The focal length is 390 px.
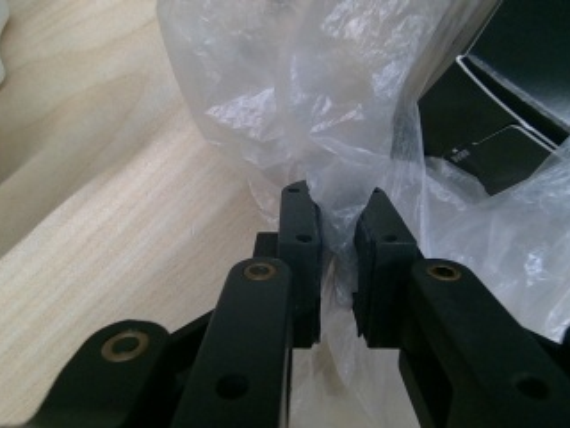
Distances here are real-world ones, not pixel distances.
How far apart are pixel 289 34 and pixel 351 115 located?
34 mm

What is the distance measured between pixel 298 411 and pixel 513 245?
84 mm

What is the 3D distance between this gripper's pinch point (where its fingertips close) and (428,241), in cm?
2.8

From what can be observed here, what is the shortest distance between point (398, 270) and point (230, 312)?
36 millimetres

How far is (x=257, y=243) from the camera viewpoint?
9.1cm

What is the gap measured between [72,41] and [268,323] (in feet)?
0.397

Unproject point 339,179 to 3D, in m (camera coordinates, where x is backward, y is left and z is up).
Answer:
(-0.102, -0.014, 0.009)

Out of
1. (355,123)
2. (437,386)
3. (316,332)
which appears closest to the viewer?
(437,386)

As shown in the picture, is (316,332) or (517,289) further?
(517,289)

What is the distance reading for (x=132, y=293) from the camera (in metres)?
0.122

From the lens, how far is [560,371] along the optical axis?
0.160ft

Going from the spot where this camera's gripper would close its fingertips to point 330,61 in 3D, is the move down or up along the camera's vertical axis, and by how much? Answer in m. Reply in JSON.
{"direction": "up", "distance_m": 0.047}

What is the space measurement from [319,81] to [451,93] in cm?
3.7

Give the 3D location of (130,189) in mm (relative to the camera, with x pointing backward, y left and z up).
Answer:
(-125, 49, 8)

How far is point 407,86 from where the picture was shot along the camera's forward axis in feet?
0.354

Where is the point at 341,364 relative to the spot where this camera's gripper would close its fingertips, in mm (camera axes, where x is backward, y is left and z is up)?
(-2, -1, -42)

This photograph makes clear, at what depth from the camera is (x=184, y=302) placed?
0.122 meters

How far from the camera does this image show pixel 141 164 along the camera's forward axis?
0.127 meters

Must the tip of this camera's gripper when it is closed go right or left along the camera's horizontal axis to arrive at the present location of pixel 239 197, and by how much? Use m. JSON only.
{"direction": "left", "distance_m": 0.029}

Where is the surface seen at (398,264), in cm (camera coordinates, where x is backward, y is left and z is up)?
(-7.9, -2.3, -1.1)

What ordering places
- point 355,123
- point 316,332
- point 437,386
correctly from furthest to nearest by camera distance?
point 355,123 > point 316,332 > point 437,386

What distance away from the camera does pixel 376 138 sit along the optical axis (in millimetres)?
107

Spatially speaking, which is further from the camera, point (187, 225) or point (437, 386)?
point (187, 225)

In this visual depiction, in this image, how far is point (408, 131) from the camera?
0.107m

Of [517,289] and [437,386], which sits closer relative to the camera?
[437,386]

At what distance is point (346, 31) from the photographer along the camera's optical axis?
115 millimetres
